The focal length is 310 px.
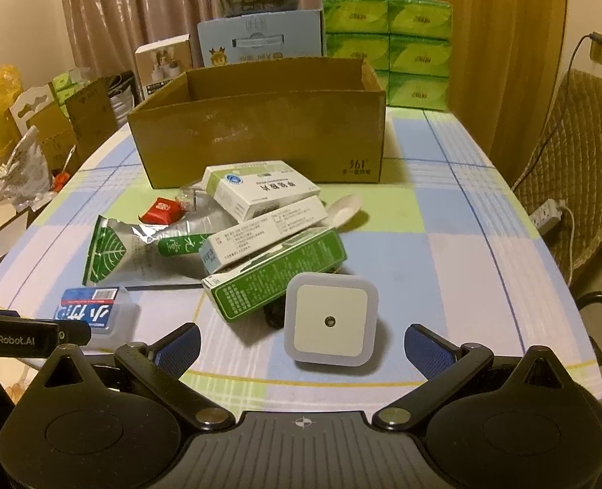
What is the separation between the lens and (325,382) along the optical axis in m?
0.213

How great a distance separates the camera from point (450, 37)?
46.9cm

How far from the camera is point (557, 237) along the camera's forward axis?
64.0 centimetres

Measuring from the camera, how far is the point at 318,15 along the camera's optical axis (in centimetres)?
50.7

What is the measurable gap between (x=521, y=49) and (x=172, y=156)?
0.963 meters

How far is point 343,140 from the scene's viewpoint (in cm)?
35.6

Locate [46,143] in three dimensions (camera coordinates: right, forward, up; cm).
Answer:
(-109.1, 94.5, 43.9)

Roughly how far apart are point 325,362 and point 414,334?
110mm

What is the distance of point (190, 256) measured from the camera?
0.909ft

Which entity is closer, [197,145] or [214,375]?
[214,375]

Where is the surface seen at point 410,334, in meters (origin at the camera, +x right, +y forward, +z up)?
(0.044, 0.116, -0.036)

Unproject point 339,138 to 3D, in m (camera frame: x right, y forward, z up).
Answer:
(0.046, 0.356, 0.127)

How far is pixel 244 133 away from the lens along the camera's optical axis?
36.1cm

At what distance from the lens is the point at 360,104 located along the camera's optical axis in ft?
1.052

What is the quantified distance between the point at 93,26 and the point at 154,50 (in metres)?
1.414

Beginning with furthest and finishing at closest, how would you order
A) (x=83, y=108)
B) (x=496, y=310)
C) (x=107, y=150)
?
(x=83, y=108), (x=107, y=150), (x=496, y=310)

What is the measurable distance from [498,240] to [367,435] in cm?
34.2

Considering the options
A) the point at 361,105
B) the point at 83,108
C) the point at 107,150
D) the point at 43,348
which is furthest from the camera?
the point at 83,108

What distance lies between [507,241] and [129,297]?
0.413m

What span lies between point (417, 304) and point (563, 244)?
711mm

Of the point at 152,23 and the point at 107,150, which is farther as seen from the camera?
the point at 152,23

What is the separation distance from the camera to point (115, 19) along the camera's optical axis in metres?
1.170

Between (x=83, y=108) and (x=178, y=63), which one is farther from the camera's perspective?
(x=83, y=108)
